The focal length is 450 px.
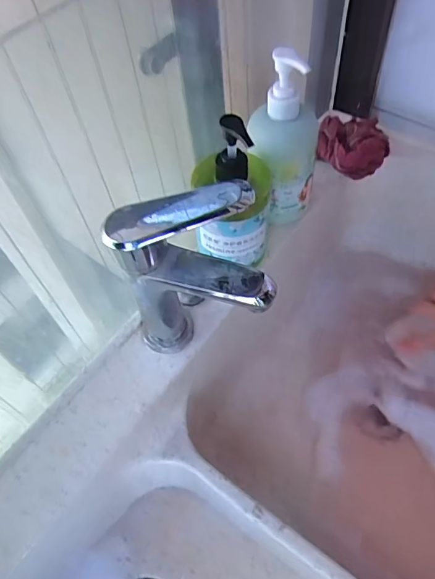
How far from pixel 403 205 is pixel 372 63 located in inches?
8.03

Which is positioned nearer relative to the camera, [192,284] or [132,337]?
[192,284]

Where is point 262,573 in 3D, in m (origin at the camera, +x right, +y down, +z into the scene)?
(0.044, 0.278, 0.441)

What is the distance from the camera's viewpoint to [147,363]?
45.1 cm

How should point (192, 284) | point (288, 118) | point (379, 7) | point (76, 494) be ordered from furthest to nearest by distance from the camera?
point (379, 7) > point (288, 118) > point (76, 494) > point (192, 284)

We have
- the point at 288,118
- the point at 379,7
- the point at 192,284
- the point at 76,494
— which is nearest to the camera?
the point at 192,284

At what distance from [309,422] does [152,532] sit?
241 mm

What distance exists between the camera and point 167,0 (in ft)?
1.70

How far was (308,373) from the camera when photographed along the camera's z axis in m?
0.63

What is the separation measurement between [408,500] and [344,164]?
403 millimetres

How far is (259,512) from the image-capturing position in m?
0.43

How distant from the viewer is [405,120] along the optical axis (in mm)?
676

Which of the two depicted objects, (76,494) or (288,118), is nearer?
(76,494)

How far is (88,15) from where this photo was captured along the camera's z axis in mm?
471

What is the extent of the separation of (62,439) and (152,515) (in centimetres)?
14.3

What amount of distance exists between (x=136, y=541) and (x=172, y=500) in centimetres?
5.2

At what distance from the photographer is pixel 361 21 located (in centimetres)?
58.7

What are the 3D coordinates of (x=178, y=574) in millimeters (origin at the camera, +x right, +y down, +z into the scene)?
(-39, 287, 453)

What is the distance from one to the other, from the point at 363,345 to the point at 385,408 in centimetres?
9.1

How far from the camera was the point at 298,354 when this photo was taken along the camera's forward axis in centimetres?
63.7

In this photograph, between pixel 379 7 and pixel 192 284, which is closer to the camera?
pixel 192 284

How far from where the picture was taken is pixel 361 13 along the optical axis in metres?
0.58

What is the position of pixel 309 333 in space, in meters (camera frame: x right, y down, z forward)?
(0.131, 0.063, 0.646)
